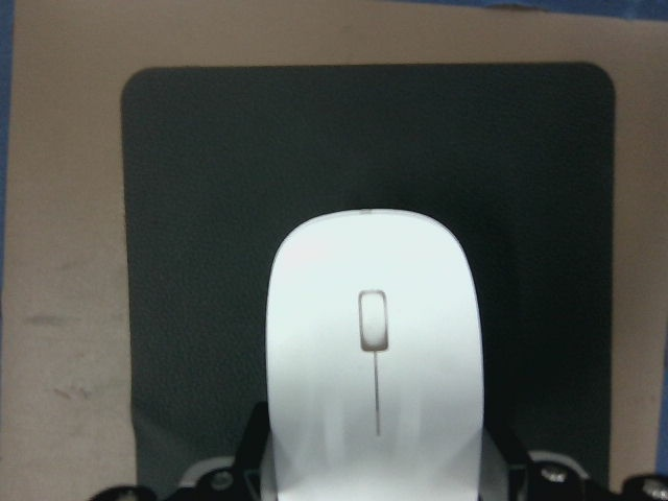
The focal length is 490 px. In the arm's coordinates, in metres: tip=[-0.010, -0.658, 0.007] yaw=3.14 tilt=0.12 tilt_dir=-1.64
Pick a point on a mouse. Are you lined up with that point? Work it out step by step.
Mouse: pixel (374, 347)
Going straight down, the gripper lands at: (372, 426)
Error right in the picture ≈ 0.000 m
Error up in the picture ≈ 0.031 m
Picture right, in the arm's axes = (cos(yaw), sin(yaw)) = (cos(3.14), sin(3.14)) = (-1.000, 0.002)
Picture up, in the arm's axes = (-sin(yaw), cos(yaw)) = (-0.002, -1.000)
Move = error right · picture right + error up · picture up = 0.000 · (-1.000, 0.002) + 0.031 · (-0.002, -1.000) = (0.000, -0.031) m
Target = tip + move = (-0.010, -0.658) + (0.000, -0.031) = (-0.010, -0.689) m
Length of the move = √(0.000² + (-0.031)²) = 0.031 m
Lined up (within 0.02 m)? 0.031 ≥ 0.02, so no
